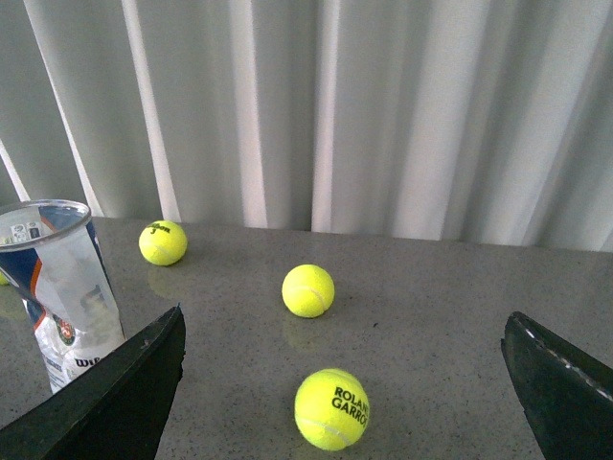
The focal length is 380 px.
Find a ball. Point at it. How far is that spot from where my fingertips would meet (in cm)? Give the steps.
Where the fingertips would meet: at (336, 320), depth ≈ 10.0 cm
Ball: at (330, 407), depth ≈ 31.0 cm
Forward = object depth − fingertip depth = 31.0 − 10.0 = 21.0 cm
Right of the fingertips ≈ 1.2 cm
Down from the fingertips ≈ 11.9 cm
Total distance = √(forward² + right² + down²) = √(21.0² + 1.2² + 11.9²) = 24.2 cm
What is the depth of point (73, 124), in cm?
61.1
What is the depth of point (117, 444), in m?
0.072
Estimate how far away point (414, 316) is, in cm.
50.4
